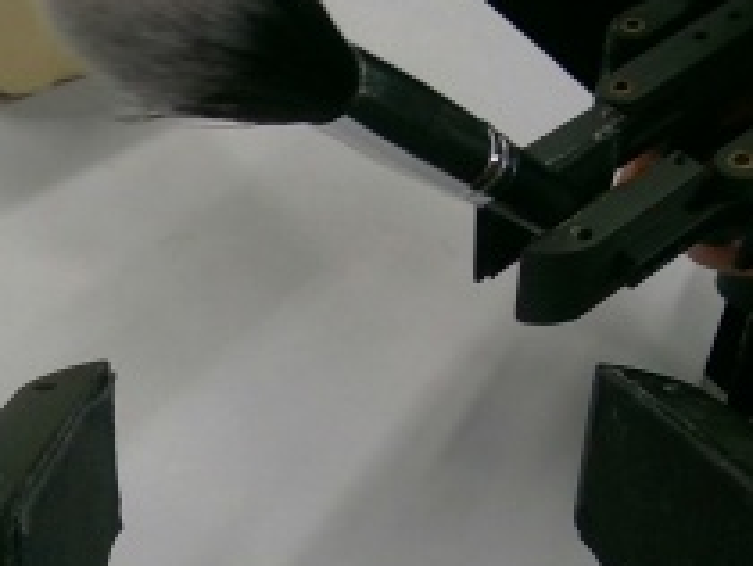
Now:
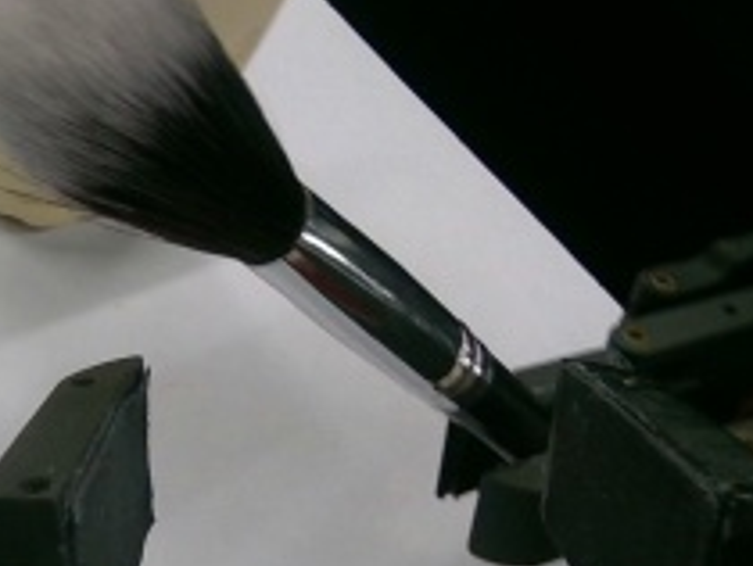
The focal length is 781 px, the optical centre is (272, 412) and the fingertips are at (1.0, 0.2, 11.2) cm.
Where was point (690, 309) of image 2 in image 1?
[664, 46]
